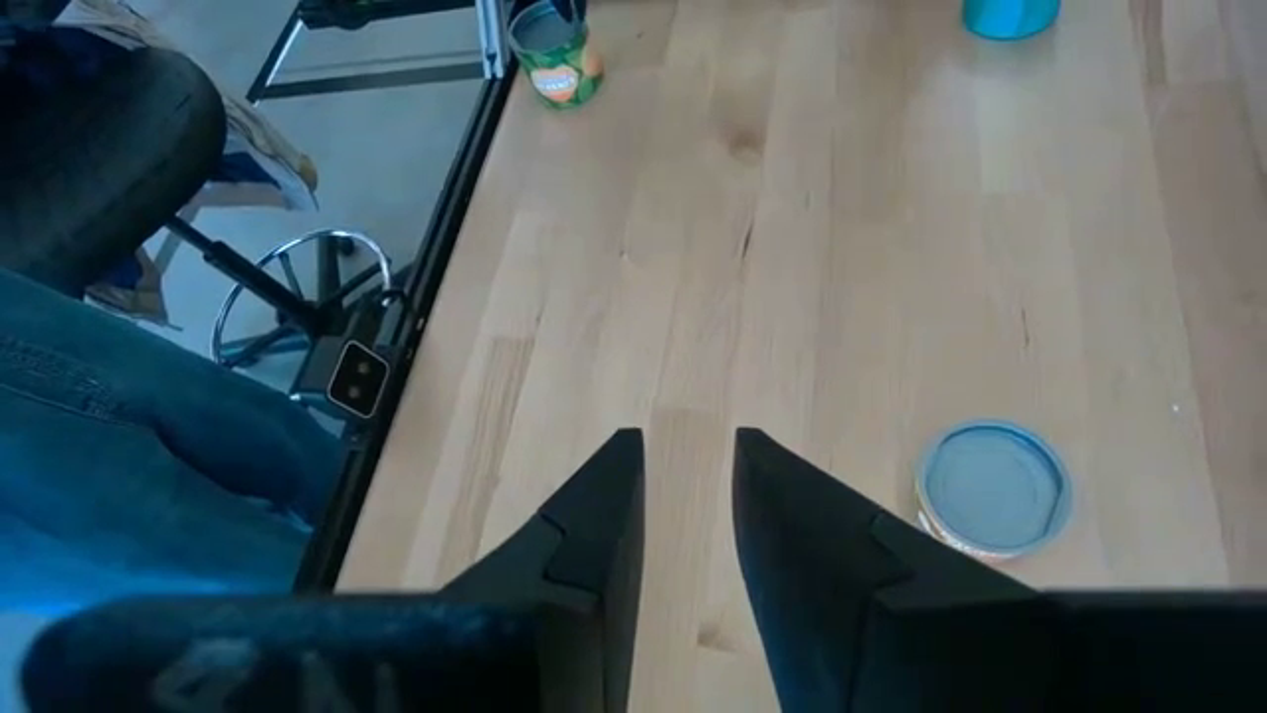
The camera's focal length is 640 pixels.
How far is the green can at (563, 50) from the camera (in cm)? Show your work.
Physical span ≈ 5.6 cm
Edge pixels: (525, 70), (587, 39)
Span in the image = sqrt((587 - 525)^2 + (70 - 39)^2) = 69 px
Depth = focal length * physical span / span in the image = 640 * 5.6 / 69 = 51.9 cm
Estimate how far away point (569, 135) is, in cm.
53.3
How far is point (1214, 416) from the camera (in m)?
0.31
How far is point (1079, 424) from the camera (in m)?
0.33
